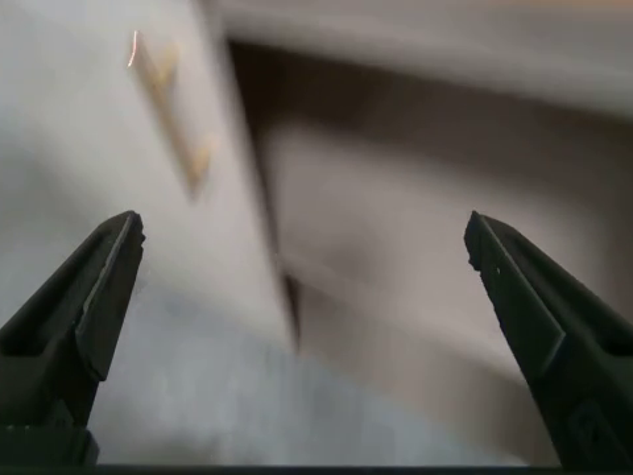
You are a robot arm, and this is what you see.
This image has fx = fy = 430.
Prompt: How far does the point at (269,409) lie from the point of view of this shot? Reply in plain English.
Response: The distance between the lens and the point at (269,409) is 30.4 inches.

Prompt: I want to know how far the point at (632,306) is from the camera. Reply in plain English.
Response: The point at (632,306) sits 17.3 inches from the camera.

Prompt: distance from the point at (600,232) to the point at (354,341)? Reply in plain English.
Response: From the point at (600,232) to the point at (354,341) it is 14.4 inches.

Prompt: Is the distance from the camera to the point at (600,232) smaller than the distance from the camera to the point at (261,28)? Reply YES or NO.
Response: NO

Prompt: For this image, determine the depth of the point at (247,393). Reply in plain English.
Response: Measured from the camera, the point at (247,393) is 31.2 inches away.

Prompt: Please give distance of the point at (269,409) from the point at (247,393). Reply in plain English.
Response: Going straight from the point at (269,409) to the point at (247,393) covers 2.1 inches.

